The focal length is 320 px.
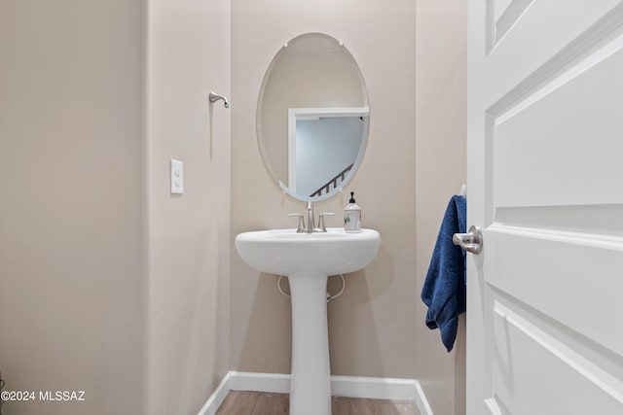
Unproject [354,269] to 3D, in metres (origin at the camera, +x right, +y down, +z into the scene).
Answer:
(0.17, 0.25, 1.28)

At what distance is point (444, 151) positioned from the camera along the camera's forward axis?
1182 mm

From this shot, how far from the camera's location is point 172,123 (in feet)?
3.72

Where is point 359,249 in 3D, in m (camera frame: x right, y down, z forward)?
(0.18, 0.16, 1.23)

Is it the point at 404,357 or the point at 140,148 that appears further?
the point at 404,357

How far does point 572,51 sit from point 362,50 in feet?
4.50

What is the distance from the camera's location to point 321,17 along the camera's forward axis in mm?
1661

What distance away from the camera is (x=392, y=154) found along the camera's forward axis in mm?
1621

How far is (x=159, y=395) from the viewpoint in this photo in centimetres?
103

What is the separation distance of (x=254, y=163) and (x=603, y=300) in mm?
1499

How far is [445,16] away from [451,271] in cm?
94

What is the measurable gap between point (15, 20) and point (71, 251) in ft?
2.52

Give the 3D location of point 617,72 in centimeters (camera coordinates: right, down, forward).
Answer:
(34, -15, 35)

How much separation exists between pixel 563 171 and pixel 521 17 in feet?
0.95

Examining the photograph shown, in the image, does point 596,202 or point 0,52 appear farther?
point 0,52

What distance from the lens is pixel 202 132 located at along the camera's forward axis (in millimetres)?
1383

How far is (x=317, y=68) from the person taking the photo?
168 cm

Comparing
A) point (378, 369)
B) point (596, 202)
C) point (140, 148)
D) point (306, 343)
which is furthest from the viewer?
point (378, 369)

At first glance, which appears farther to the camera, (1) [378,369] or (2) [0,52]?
(1) [378,369]

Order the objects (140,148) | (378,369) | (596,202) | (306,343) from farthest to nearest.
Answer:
1. (378,369)
2. (306,343)
3. (140,148)
4. (596,202)

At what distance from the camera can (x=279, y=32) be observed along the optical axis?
1675 mm

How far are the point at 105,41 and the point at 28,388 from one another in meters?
1.12

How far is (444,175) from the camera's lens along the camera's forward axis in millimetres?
1178
